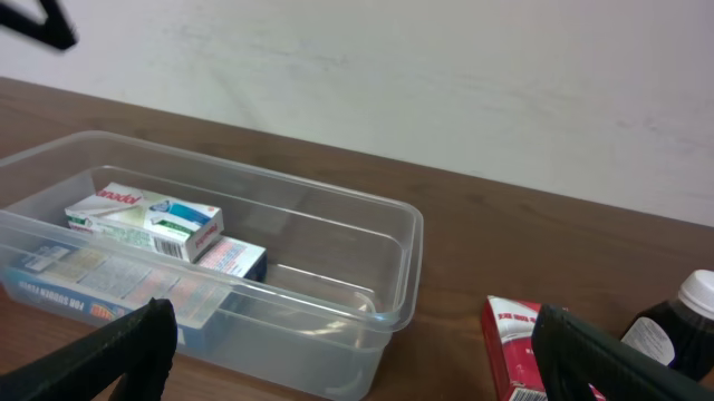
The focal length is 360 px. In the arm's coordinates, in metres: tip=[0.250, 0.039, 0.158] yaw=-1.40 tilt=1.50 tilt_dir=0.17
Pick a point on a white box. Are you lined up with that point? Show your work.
White box: at (154, 222)
Spot straight below the gripper: below the picture
Error right in the picture ≈ -0.154 m
Error up in the picture ≈ 0.177 m
Picture right, in the arm's axes = (cos(yaw), sin(yaw)) = (cos(-1.40), sin(-1.40)) = (0.170, -0.985)
Picture up, in the arm's axes = (-sin(yaw), cos(yaw)) = (0.985, 0.170)
Move = error right × picture right + error up × picture up = -0.154 × (0.170, -0.985) + 0.177 × (0.985, 0.170) = (0.148, 0.182) m
New position = tip + move = (0.250, 0.039) + (0.148, 0.182) = (0.398, 0.221) m
Length of the move = √(0.148² + 0.182²) = 0.235 m
Lined up (within 0.02 m)? 0.235 ≥ 0.02, so no
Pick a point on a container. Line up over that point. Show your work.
Container: at (298, 333)
Spot straight below the gripper: below the picture
Error right in the picture ≈ -0.025 m
Error up in the picture ≈ 0.085 m
Picture right, in the arm's axes = (cos(yaw), sin(yaw)) = (cos(-1.40), sin(-1.40)) = (0.170, -0.985)
Picture up, in the arm's axes = (-sin(yaw), cos(yaw)) = (0.985, 0.170)
Move = error right × picture right + error up × picture up = -0.025 × (0.170, -0.985) + 0.085 × (0.985, 0.170) = (0.079, 0.039) m
New position = tip + move = (0.250, 0.039) + (0.079, 0.039) = (0.329, 0.078) m
Length of the move = √(0.079² + 0.039²) = 0.088 m
Already lined up (within 0.02 m)? 0.088 ≥ 0.02, so no
